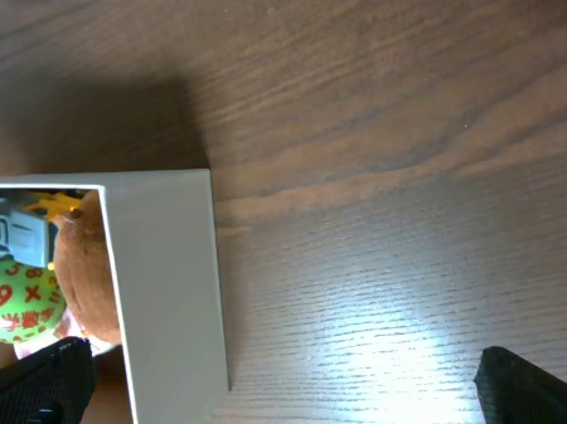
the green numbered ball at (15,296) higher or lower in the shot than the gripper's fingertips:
higher
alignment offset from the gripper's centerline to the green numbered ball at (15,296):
left: 19.2 cm; down: 9.6 cm
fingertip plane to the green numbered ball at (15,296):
17.0 cm
